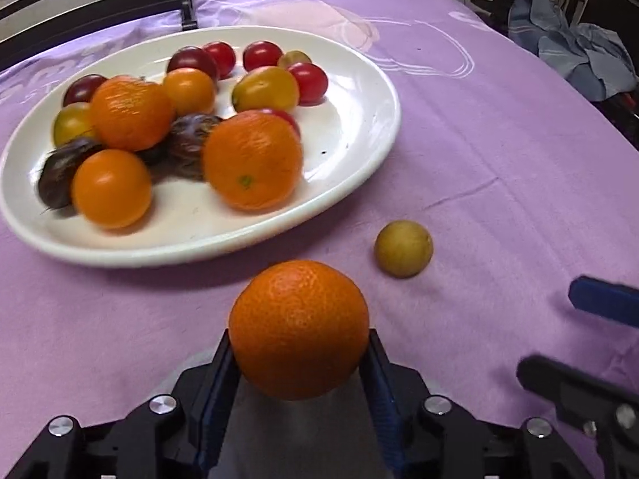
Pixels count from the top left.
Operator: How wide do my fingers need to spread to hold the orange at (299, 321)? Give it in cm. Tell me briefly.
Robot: Measured across, the orange at (299, 321) comes to 4.3 cm.
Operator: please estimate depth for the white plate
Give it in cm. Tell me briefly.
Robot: The distance between the lens and the white plate is 19.9 cm.
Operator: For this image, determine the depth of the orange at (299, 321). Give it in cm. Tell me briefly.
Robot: The orange at (299, 321) lies at roughly 9.2 cm from the camera.
